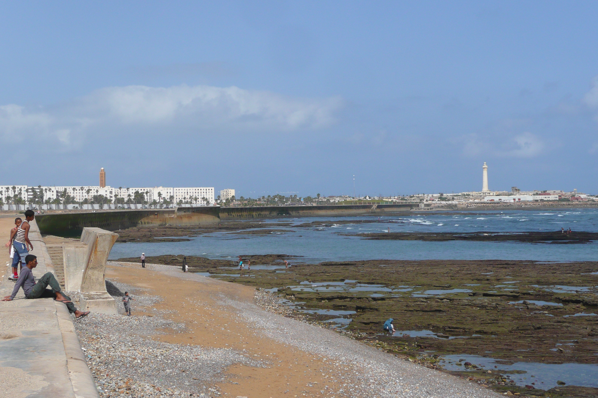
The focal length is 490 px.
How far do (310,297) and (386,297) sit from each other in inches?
135

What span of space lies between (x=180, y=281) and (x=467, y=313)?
47.7 ft

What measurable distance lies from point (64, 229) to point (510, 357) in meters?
55.3

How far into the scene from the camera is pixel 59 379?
5.62 meters

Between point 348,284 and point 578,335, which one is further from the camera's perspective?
point 348,284

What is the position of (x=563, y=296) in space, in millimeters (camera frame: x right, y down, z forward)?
(11434, 4240, 21375)

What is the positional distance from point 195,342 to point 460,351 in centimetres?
741

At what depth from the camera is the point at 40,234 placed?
25.1 meters

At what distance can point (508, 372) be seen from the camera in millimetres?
12375

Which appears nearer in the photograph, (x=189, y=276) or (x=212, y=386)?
(x=212, y=386)

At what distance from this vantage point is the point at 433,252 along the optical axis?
1790 inches

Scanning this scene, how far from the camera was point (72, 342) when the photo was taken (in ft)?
24.6

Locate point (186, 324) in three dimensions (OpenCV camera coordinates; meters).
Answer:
(-3.39, 3.78, 14.90)

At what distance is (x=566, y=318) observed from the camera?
1755cm

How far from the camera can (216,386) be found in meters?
9.03

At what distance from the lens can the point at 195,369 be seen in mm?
9648

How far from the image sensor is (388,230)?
7619cm

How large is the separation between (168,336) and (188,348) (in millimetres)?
1667

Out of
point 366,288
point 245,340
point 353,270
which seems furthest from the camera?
point 353,270

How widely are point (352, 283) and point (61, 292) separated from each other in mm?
18170

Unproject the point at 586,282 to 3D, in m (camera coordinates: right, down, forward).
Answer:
(14.99, 4.37, 25.83)

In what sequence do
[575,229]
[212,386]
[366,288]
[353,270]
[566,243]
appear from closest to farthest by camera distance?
[212,386], [366,288], [353,270], [566,243], [575,229]
